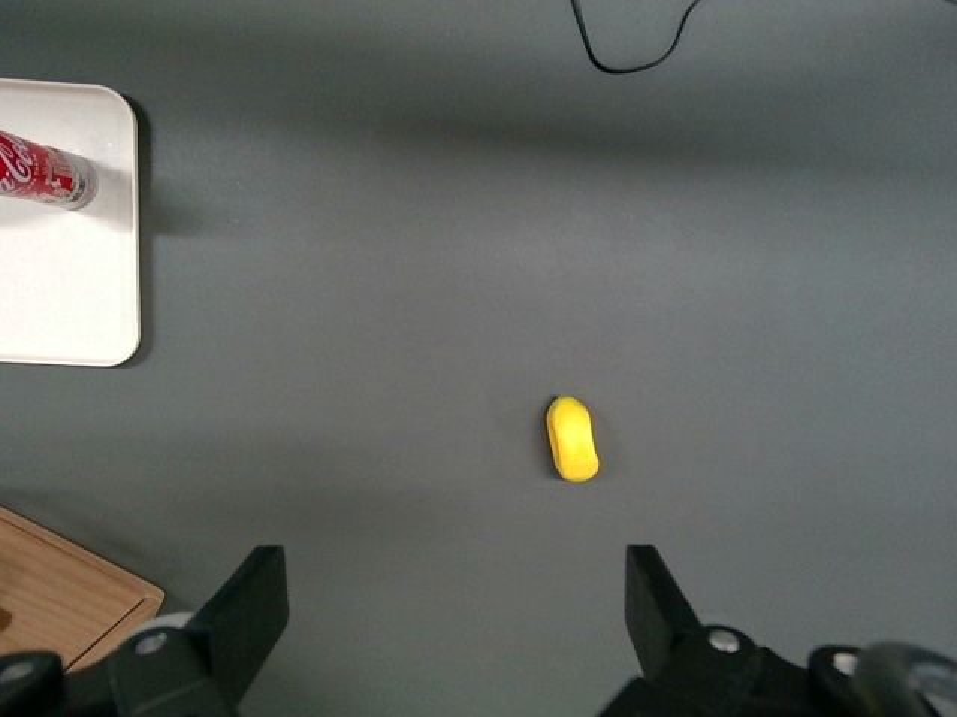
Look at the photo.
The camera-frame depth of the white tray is 22.1 in.
